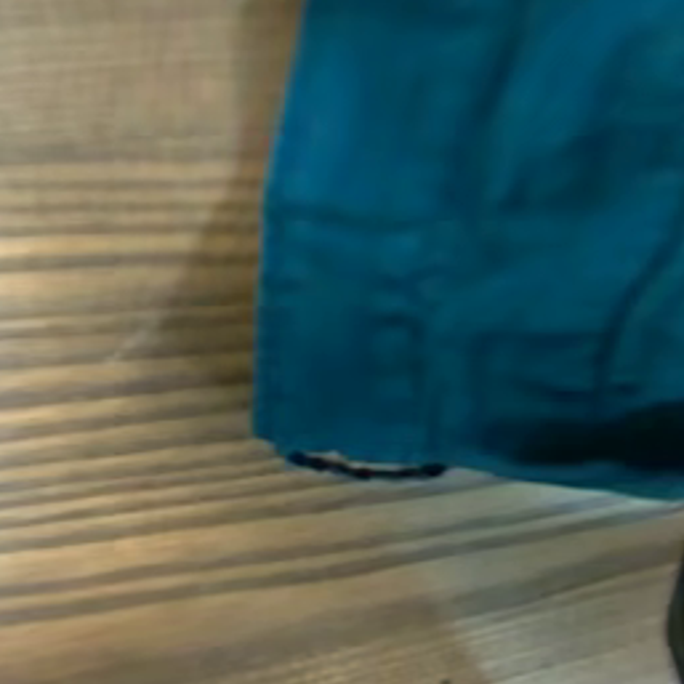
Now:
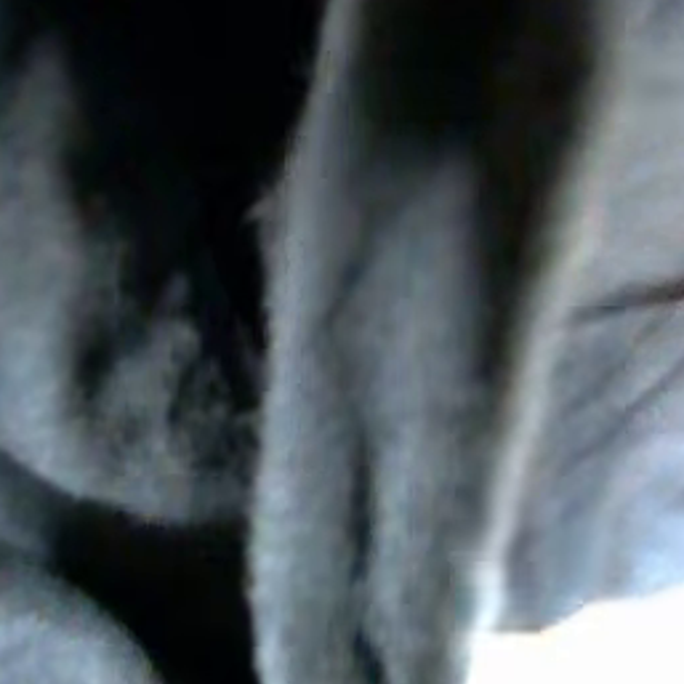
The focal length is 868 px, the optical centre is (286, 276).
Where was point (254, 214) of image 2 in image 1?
out of view
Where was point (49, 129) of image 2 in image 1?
out of view
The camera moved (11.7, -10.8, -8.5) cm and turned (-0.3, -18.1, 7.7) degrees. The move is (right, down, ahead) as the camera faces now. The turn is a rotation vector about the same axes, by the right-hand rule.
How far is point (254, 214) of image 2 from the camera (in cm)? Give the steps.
In image 1: out of view, so can't triangulate
Depth by eye: about 22.7 cm
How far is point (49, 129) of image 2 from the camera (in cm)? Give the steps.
In image 1: out of view, so can't triangulate
Depth by eye: about 21.4 cm
